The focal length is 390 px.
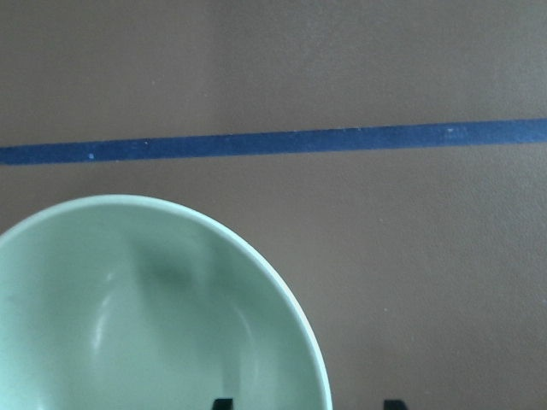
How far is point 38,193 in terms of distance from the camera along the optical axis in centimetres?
19.3

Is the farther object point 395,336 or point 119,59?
point 119,59

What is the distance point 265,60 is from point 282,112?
26 mm

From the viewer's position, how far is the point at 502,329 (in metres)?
0.163

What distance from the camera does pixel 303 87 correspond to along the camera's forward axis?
180 millimetres

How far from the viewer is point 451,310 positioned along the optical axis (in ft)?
0.544

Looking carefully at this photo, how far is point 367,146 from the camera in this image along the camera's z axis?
17.5 centimetres

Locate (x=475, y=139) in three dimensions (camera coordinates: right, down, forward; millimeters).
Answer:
(87, -28, 170)

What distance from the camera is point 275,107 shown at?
181 millimetres

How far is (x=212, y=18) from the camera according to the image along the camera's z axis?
0.617 ft

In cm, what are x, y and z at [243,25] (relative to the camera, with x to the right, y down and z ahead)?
(-1.4, -8.4, 18.6)

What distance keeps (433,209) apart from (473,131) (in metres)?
0.038

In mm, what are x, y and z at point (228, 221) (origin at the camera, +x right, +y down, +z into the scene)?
(-21, 8, 180)

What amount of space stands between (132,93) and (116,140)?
0.079ft

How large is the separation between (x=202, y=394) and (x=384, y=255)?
10.1 centimetres

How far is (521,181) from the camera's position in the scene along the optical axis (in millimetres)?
166

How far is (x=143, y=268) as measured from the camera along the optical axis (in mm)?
179

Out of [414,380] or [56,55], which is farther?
[56,55]

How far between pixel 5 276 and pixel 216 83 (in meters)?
0.125

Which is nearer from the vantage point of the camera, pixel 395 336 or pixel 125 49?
pixel 395 336

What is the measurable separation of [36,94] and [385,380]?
21.3 cm
